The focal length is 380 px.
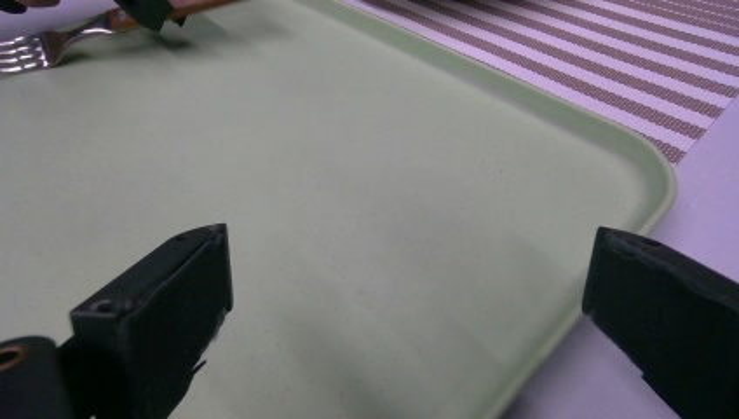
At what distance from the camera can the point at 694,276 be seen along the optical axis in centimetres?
6.5

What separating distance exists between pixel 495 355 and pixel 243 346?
0.285 ft

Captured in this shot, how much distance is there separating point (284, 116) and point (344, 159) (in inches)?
2.07

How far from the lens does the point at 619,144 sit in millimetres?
172

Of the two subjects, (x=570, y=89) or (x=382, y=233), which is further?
(x=570, y=89)

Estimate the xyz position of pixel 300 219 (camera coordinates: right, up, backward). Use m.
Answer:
(-0.030, -0.004, -0.168)

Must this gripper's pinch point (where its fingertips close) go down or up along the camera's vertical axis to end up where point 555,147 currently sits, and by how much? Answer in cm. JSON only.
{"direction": "up", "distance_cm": 3.6}

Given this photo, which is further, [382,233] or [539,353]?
[382,233]

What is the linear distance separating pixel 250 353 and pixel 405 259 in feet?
0.218

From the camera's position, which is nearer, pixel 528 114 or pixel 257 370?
pixel 257 370

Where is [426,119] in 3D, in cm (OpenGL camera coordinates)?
(3.1, 4.8, -20.3)

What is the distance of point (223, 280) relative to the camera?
0.081m

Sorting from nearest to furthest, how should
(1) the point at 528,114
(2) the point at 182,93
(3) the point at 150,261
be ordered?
(3) the point at 150,261 < (1) the point at 528,114 < (2) the point at 182,93

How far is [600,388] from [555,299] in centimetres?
3.0

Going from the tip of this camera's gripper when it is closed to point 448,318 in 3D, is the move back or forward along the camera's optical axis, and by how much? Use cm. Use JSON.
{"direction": "forward", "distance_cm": 2.1}

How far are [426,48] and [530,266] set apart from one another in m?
0.152

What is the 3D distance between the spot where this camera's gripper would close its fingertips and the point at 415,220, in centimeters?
5.1

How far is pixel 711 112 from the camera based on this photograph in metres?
0.194

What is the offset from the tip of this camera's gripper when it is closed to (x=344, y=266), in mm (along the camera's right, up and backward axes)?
(-19, -16, -39)

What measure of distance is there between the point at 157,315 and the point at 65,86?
0.281 meters

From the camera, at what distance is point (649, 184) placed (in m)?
0.161

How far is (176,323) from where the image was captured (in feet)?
0.216

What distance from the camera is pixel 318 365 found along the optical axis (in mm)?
127

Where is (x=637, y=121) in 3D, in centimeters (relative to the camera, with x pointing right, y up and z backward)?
(13.8, 4.5, -19.4)

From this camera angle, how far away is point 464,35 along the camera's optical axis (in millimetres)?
260

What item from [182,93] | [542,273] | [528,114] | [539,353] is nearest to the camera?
[539,353]

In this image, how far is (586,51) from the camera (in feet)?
0.779
